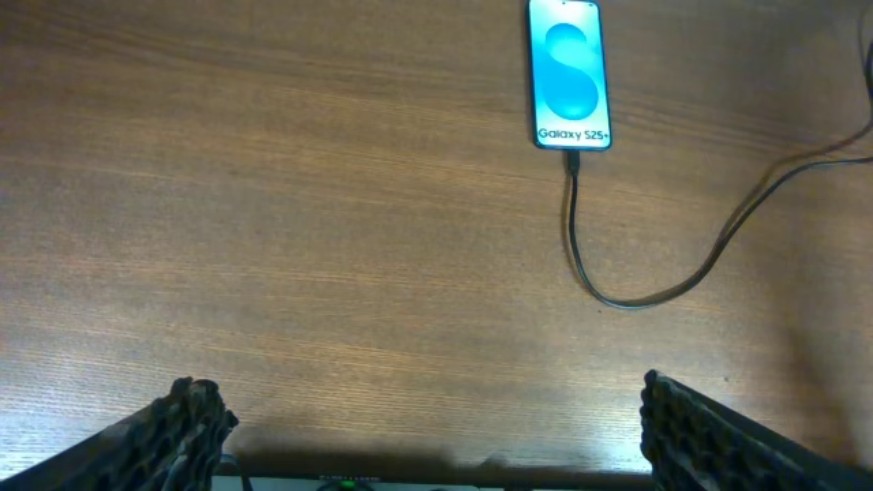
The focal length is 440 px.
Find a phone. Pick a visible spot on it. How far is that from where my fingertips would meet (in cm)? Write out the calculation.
Where the fingertips would meet: at (433, 403), depth ≈ 9.5 cm
Phone: at (568, 60), depth ≈ 42.9 cm
Forward = object depth - fingertip depth = 42.9 - 9.5 = 33.4 cm
Right of the fingertips ≈ 12.8 cm
Down from the fingertips ≈ -21.5 cm
Straight-line distance = √(forward² + right² + down²) = √(33.4² + 12.8² + (-21.5)²) = 41.7 cm
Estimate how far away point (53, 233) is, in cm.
34.5
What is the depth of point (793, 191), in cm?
45.1
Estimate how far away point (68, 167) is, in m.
0.355
